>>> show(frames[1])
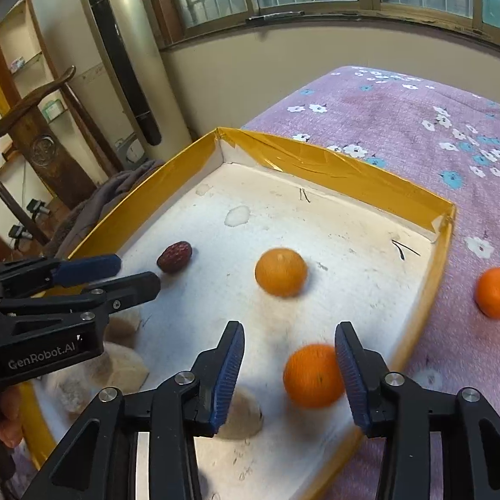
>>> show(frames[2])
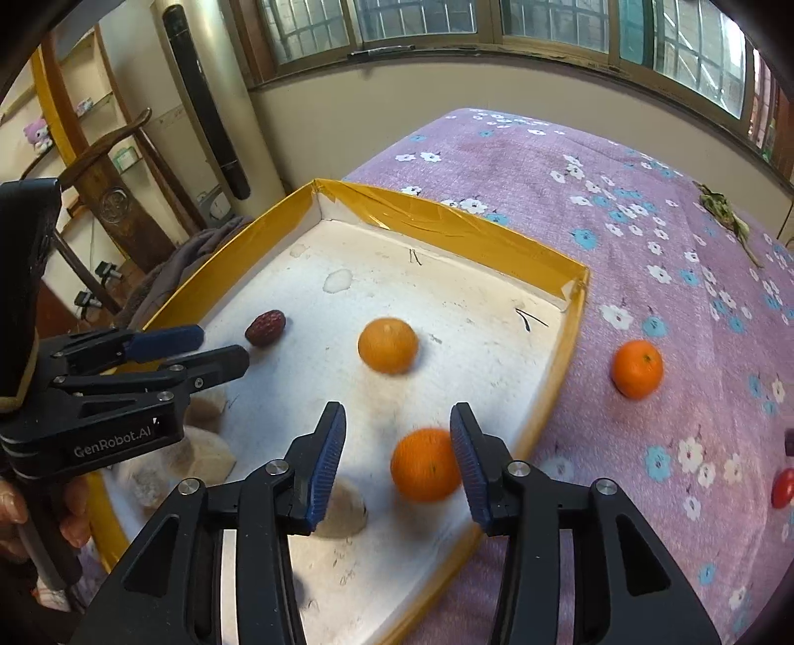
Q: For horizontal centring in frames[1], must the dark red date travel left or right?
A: right
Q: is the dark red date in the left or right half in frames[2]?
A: left
